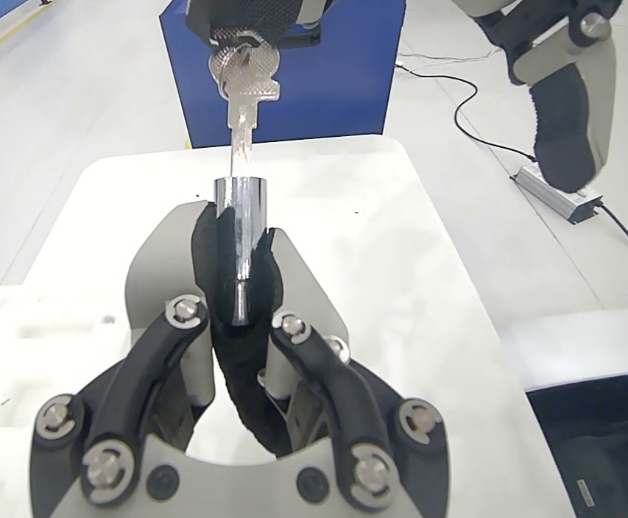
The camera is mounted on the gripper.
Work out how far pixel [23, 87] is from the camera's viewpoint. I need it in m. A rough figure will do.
About 2.09 meters
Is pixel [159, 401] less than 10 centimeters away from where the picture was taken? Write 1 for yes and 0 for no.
1
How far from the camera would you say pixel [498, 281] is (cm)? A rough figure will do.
About 126 centimeters
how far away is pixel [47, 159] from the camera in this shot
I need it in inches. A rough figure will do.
About 62 inches
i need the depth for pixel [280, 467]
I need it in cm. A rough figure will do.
About 6 centimeters
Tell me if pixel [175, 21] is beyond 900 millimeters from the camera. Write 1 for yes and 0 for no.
0
